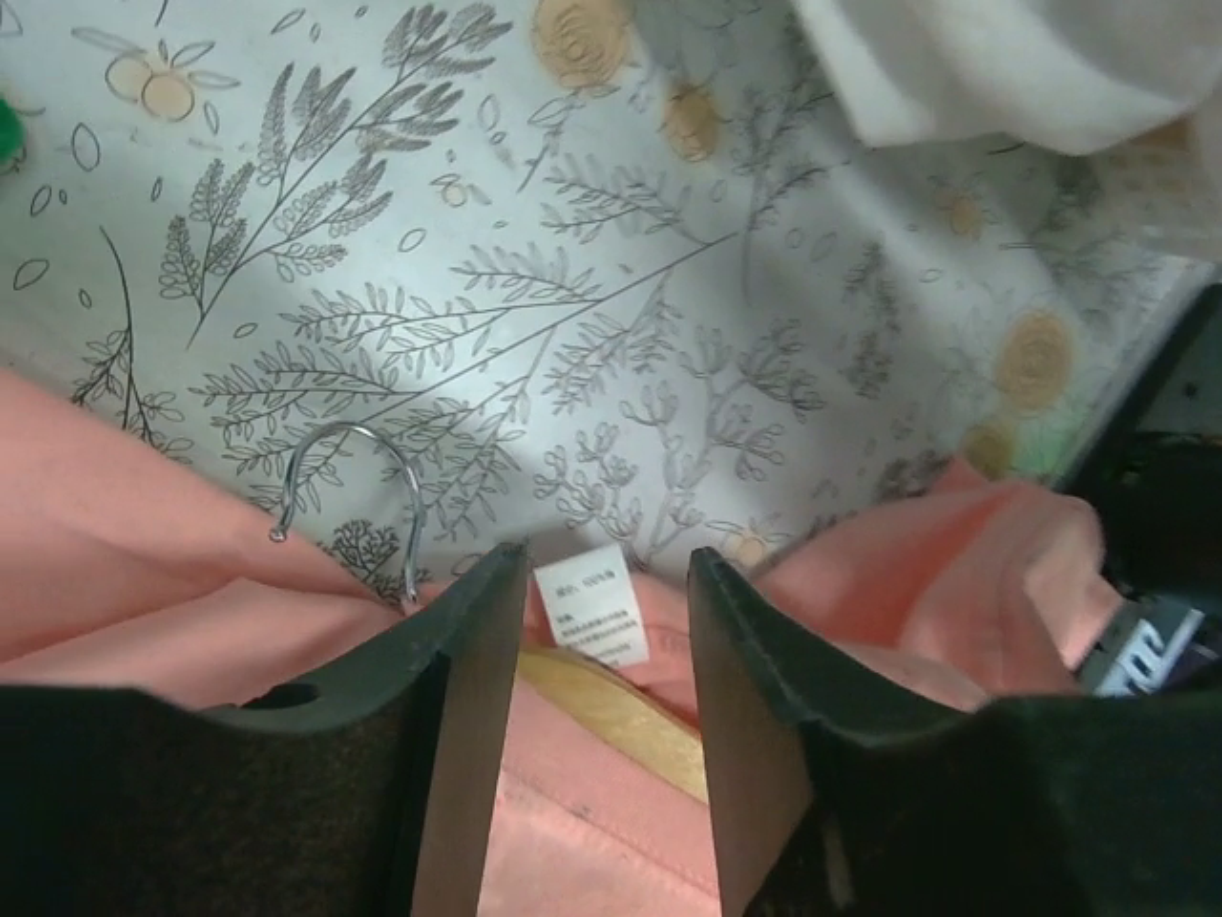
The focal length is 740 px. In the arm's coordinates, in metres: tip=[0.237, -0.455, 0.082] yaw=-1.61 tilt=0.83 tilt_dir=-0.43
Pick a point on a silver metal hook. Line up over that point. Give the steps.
Silver metal hook: pixel (325, 430)
Where the gripper would land: (507, 505)
Gap right in the image ≈ -0.048 m
Gap up in the image ≈ 0.022 m
Image right, in the arm's axes = (cos(yaw), sin(yaw)) = (cos(-1.61), sin(-1.61)) = (-0.039, -0.999)
Image up, in the arm's axes = (-sin(yaw), cos(yaw)) = (0.999, -0.039)
Move = gap right × image right + gap up × image up = -0.048 × (-0.039, -0.999) + 0.022 × (0.999, -0.039) = (0.024, 0.047) m
New position = tip + move = (0.237, -0.455) + (0.024, 0.047) = (0.261, -0.408) m
Length of the move = √(0.024² + 0.047²) = 0.053 m
Lined up before the move (within 0.02 m)? 0.053 ≥ 0.02, so no
